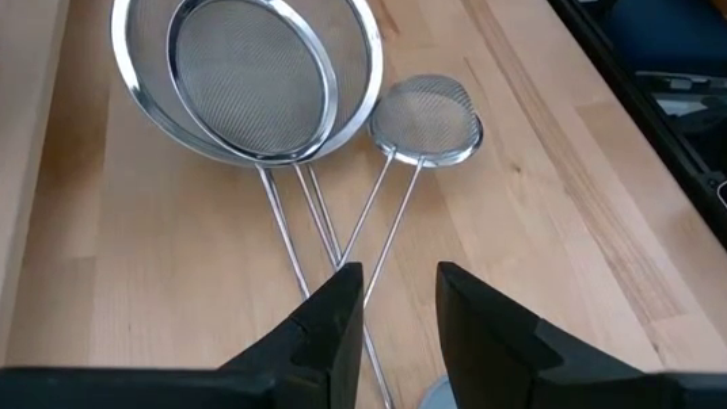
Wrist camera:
Query: Which has the larger depth value, point (535,34) or point (52,136)? Return JSON.
Result: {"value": "point (535,34)"}
Query: For this image, determine the depth of point (98,321). (in mm) A rough figure will do. Return JSON.
Result: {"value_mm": 254}
Query: Please determine how far apart point (107,171) and point (430,96) are. (in mm) A rough figure will do. Return JSON.
Result: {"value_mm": 236}
Query: Tell me the distance from the viewpoint to point (107,171). (in mm) A rough figure will do. Return JSON.
Result: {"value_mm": 308}
Query: Depth of point (430,96) from the viewer, in mm? A rough figure will do. Return JSON.
Result: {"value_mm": 312}
Query: the depth at point (714,262), in mm? A rough figure will do. Return JSON.
Result: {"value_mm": 306}
Query: Need depth of point (663,236) from the camera. (in mm) A rough figure will do. Return JSON.
Result: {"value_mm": 315}
